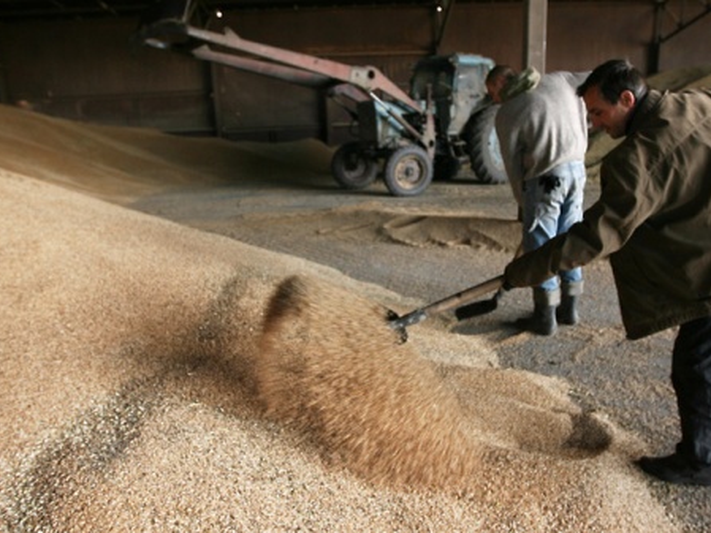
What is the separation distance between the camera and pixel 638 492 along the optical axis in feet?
5.95

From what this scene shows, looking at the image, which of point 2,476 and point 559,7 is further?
point 559,7

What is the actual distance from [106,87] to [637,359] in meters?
13.5

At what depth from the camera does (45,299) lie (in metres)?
2.56

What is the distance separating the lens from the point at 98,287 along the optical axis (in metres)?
2.75

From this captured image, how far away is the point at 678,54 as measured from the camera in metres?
13.0

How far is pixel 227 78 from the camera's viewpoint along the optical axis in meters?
13.6

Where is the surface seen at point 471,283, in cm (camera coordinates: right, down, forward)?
(79, 12, 416)

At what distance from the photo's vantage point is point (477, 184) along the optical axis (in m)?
8.86

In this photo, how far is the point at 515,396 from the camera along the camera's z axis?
243cm

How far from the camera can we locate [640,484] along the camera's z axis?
1.86m

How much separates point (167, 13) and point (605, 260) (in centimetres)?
549

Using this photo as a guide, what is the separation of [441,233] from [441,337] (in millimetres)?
2180

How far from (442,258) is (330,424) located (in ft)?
9.95

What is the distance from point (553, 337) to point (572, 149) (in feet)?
3.16

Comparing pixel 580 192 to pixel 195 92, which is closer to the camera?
pixel 580 192

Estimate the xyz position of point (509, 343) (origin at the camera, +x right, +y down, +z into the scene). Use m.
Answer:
(0.79, 0.40, 3.11)

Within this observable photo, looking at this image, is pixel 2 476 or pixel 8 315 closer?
pixel 2 476

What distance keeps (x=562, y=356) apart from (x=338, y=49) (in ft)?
38.0

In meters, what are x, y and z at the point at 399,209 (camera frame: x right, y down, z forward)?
(0.48, -0.61, 6.61)

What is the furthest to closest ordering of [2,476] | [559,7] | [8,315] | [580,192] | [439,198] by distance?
[559,7] > [439,198] > [580,192] > [8,315] > [2,476]

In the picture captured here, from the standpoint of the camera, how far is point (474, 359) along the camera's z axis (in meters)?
2.87

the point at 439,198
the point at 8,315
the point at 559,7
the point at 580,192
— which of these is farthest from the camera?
the point at 559,7
